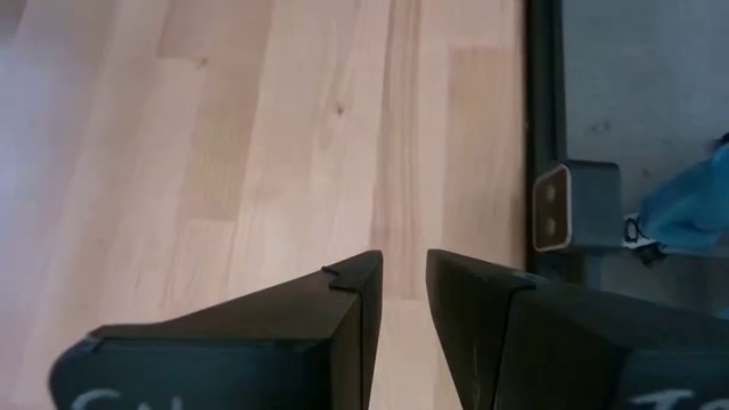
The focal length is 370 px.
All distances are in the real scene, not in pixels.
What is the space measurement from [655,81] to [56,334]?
44.9 centimetres

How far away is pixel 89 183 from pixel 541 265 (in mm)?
332

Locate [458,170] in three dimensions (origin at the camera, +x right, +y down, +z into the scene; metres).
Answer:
(0.062, -0.026, 0.249)

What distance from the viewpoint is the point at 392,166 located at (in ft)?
0.838

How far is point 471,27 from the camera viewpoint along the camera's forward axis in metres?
0.273

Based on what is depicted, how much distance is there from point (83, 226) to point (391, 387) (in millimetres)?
255

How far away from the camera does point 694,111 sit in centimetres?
23.4

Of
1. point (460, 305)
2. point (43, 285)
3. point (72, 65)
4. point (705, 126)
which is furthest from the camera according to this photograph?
point (72, 65)

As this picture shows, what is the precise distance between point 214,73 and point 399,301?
229 mm

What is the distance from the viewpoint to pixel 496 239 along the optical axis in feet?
0.770

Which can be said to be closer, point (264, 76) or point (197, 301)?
point (197, 301)

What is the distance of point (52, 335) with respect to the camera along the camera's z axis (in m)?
0.259

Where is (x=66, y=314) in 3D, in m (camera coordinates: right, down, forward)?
(-0.216, 0.076, 0.262)

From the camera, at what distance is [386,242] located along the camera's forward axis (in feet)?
0.799

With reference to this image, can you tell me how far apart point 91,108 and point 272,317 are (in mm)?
351

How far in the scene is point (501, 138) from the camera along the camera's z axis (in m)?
0.250

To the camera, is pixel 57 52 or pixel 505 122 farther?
pixel 57 52

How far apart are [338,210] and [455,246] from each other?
81 millimetres

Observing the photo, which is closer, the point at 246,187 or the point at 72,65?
the point at 246,187

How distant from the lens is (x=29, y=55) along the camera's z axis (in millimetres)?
330

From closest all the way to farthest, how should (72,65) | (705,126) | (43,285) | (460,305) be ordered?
(460,305), (705,126), (43,285), (72,65)

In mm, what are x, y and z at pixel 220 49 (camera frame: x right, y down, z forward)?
(-120, -131, 300)

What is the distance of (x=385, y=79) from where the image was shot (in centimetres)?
27.3
